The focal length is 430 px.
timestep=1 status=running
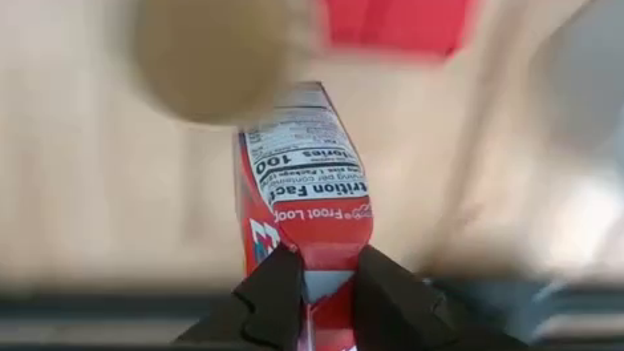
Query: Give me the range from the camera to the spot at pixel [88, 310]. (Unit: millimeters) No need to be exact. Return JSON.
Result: {"answer_mm": 273}
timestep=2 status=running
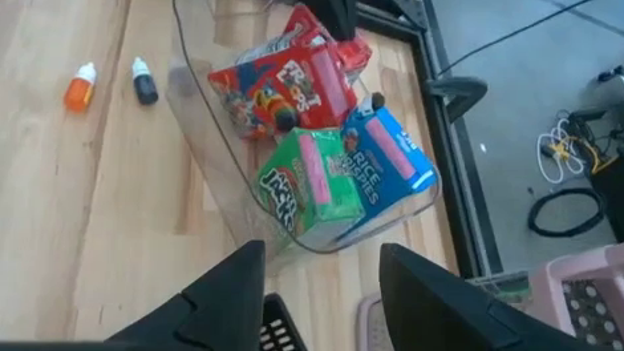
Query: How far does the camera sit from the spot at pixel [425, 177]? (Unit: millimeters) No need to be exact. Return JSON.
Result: {"answer_mm": 338}
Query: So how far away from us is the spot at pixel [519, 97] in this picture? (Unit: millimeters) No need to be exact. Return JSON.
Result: {"answer_mm": 2376}
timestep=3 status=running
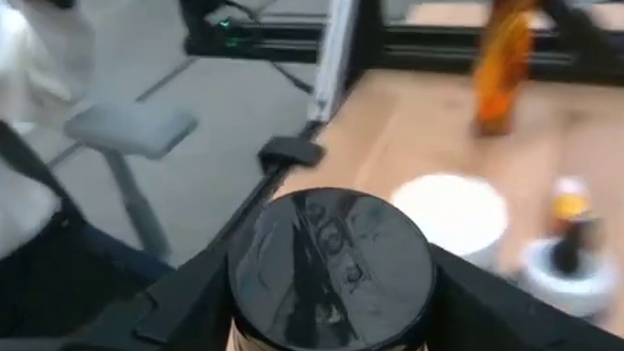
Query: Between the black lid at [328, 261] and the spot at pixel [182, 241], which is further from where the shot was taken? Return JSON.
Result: {"answer": "spot at pixel [182, 241]"}
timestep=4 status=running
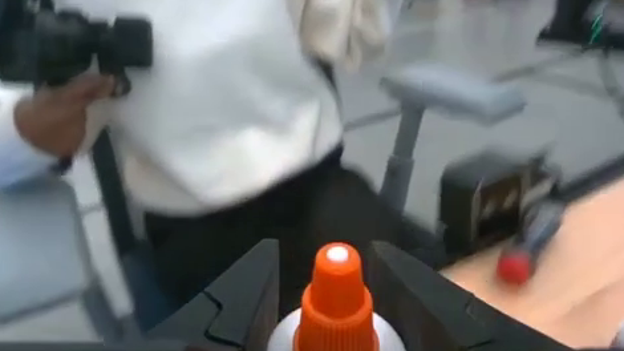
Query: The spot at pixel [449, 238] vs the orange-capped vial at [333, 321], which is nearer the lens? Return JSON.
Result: {"answer": "orange-capped vial at [333, 321]"}
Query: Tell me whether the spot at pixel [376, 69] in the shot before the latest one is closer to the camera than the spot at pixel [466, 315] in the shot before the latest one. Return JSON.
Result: {"answer": false}
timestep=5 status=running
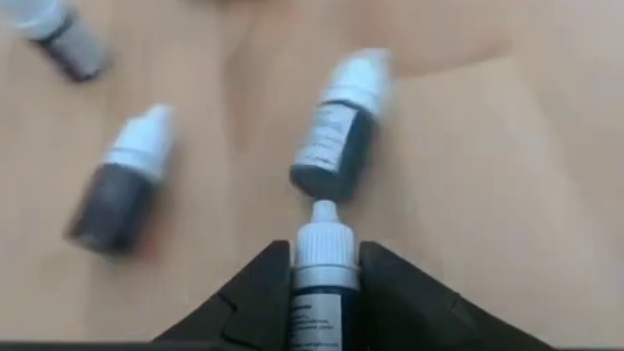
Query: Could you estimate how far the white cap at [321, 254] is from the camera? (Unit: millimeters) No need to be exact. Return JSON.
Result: {"answer_mm": 97}
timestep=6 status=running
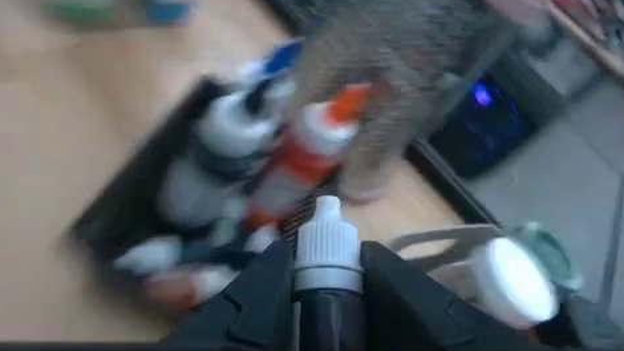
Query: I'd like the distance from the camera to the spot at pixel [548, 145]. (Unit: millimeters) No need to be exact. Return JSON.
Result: {"answer_mm": 3532}
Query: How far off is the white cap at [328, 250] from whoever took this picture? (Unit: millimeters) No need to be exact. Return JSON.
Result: {"answer_mm": 98}
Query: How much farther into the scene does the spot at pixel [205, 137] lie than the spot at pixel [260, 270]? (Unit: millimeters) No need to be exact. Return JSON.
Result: {"answer_mm": 114}
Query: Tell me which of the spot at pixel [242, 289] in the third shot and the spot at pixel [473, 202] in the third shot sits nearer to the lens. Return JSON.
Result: {"answer": "spot at pixel [242, 289] in the third shot"}
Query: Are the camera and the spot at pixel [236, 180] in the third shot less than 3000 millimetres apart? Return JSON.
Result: {"answer": true}
